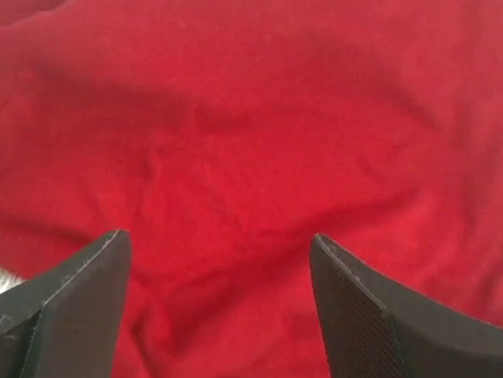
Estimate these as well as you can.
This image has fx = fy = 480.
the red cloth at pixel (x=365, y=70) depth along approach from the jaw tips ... 204 millimeters
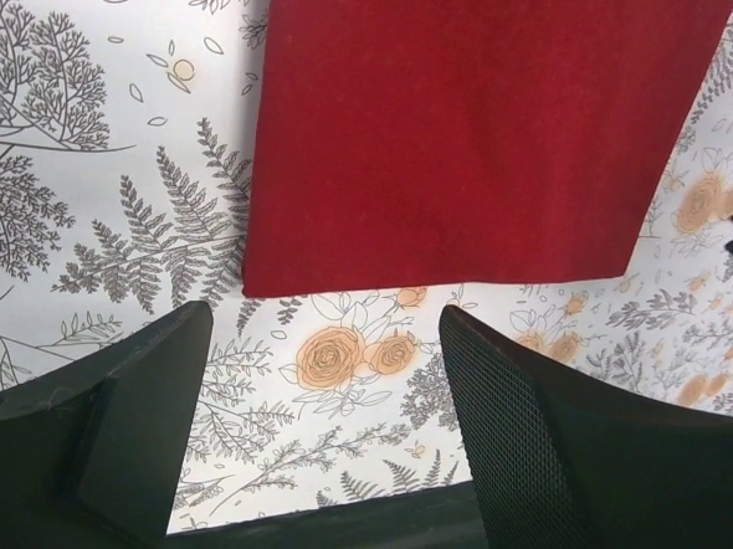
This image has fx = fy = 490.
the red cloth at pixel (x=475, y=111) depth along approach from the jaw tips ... 111 millimeters
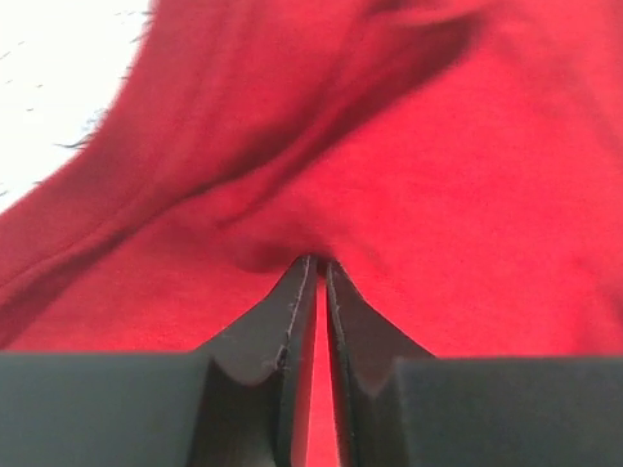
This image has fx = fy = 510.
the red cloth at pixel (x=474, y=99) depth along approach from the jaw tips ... 32 millimeters
